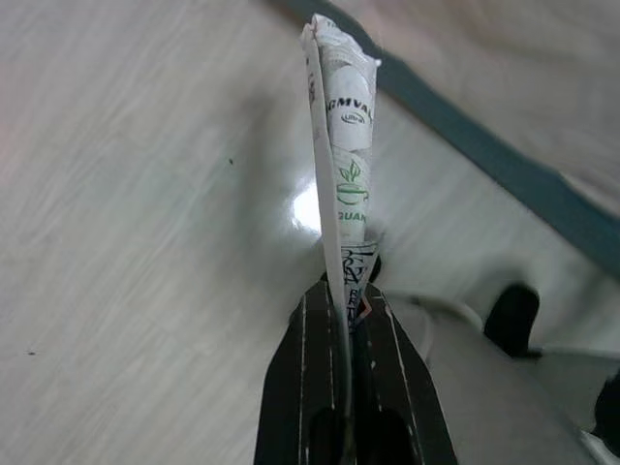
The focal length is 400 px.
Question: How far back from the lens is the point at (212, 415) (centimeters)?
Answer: Around 65.5cm

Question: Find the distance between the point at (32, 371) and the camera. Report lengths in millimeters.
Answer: Around 637mm

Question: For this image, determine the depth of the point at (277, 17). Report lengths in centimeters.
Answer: Around 58.4cm

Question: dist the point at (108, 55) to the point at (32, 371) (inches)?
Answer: Around 20.4in

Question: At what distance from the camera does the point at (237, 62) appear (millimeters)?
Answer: Around 589mm

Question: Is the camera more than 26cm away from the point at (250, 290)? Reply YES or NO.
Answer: YES

